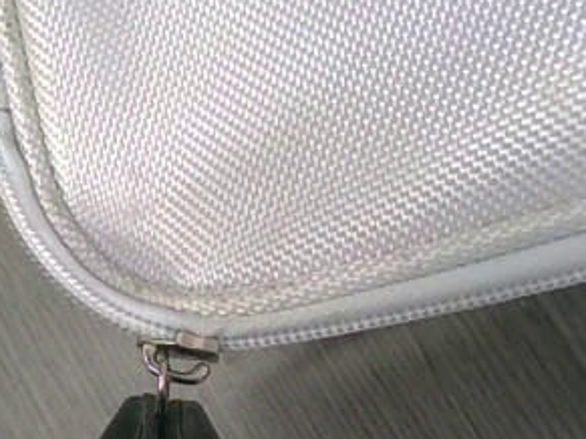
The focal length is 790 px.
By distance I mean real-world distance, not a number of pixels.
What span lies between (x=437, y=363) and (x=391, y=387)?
0.013 m

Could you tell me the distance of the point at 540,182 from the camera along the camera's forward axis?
0.408ft

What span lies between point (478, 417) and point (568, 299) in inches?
1.45

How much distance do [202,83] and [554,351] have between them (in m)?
0.121

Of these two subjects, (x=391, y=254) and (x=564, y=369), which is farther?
(x=564, y=369)

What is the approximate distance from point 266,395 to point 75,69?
0.358 ft

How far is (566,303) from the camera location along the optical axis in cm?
20.7

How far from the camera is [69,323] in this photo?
0.723 feet

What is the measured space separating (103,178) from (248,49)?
0.105ft

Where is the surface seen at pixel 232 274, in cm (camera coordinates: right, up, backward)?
(-1.0, -0.9, -12.7)

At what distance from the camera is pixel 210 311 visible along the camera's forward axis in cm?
12.5

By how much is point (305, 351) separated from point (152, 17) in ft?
0.345

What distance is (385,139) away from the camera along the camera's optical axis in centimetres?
12.8

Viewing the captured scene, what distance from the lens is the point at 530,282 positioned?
4.91 inches

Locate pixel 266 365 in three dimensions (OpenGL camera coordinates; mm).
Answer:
(-7, -40, -213)

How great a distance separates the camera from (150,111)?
135mm

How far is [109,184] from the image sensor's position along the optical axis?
0.132 meters

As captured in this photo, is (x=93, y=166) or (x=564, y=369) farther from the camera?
(x=564, y=369)

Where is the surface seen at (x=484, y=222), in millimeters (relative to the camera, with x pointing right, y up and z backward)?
(28, -1, -125)

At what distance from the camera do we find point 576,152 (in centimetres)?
12.4
